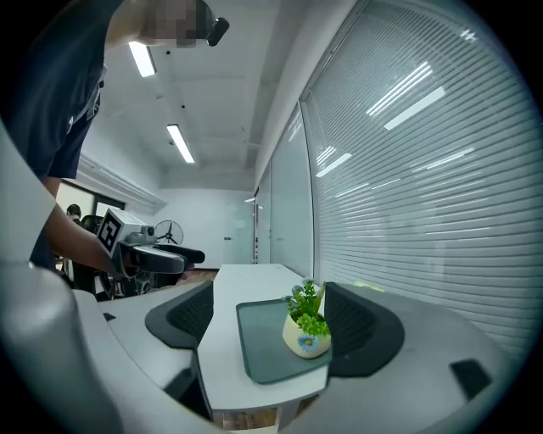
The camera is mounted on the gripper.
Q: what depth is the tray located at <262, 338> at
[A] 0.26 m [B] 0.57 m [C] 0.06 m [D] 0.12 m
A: [A]
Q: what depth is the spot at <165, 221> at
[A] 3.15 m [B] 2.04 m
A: [A]
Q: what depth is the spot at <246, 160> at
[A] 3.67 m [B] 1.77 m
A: [A]
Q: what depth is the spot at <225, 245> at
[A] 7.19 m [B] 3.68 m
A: [B]
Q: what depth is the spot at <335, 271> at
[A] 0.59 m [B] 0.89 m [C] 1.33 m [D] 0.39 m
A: [A]
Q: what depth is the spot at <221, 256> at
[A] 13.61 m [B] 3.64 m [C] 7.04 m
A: [B]
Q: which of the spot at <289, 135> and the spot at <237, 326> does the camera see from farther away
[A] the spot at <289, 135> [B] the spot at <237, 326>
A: [A]
